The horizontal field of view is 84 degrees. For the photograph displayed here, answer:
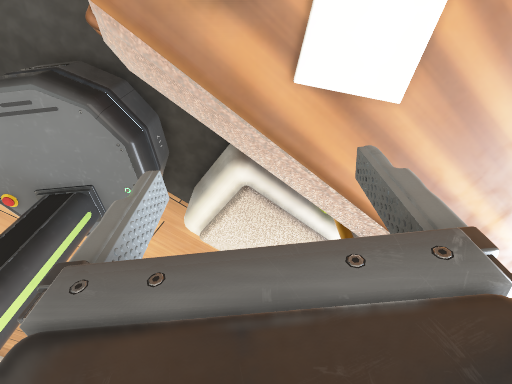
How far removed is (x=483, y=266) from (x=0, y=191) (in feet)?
3.715

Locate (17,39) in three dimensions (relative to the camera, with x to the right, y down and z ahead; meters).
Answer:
(-0.722, -0.461, 0.856)

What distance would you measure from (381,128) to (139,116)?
788mm

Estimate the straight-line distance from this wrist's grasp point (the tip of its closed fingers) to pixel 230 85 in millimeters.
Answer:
77

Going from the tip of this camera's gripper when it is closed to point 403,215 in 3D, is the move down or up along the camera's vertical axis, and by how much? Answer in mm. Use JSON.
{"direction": "down", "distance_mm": 19}

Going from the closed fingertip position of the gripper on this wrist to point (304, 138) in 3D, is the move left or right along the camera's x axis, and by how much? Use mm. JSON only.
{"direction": "right", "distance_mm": 37}

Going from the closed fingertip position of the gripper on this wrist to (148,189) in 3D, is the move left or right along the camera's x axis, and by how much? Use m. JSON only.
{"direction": "left", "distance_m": 0.056}

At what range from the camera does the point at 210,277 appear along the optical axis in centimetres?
7.1

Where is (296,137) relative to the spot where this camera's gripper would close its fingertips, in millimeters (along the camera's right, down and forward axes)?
(30, -32, 58)

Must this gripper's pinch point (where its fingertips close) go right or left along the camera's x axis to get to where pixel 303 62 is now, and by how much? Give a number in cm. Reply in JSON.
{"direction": "right", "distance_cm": 3.0}

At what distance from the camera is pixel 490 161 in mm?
233

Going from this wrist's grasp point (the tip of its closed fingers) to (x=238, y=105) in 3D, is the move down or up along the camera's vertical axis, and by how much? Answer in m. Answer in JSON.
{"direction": "up", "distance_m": 0.053}

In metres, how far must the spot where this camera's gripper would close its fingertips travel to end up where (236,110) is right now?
0.074

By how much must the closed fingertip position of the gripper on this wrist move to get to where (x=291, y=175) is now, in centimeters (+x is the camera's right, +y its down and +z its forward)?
(7.5, -2.5, 44.7)

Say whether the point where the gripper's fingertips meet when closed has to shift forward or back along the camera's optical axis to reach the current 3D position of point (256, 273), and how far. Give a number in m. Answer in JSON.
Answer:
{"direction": "back", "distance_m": 0.093}

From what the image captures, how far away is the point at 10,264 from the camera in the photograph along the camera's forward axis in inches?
23.48

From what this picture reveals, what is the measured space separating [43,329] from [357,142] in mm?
217

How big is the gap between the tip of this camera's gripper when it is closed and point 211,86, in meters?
0.083

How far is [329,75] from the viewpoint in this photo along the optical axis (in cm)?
19.4

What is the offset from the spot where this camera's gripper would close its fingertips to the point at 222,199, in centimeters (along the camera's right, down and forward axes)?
(-10.6, 3.4, 71.9)
